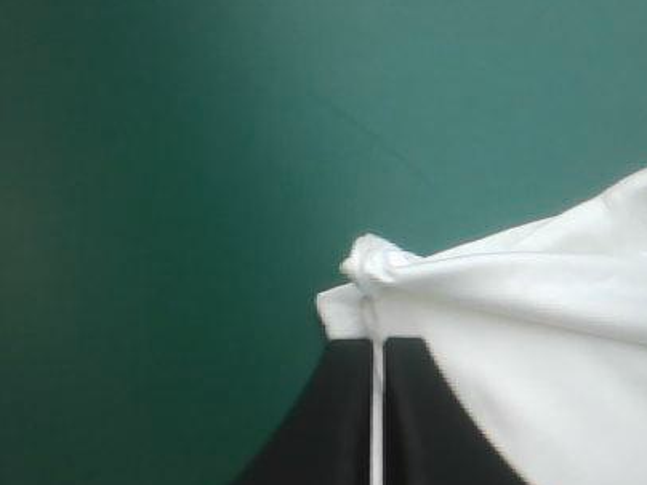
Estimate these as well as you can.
**80 cm: is the surface at (119, 74) farther than that from the camera? (yes/no)**
No.

**I need to know which is nearer the camera, the surface at (570, 368) or the surface at (417, 98).**
It looks like the surface at (570, 368) is nearer.

**Of the surface at (207, 71) and the surface at (578, 397), which lies nearer to the camera?**
The nearer one is the surface at (578, 397).

**how far away is the surface at (132, 423) from the camera in this shot**
Estimated at 39.3 cm.

**What's the z-distance of the surface at (141, 266) from the camera?**
41.5 cm.

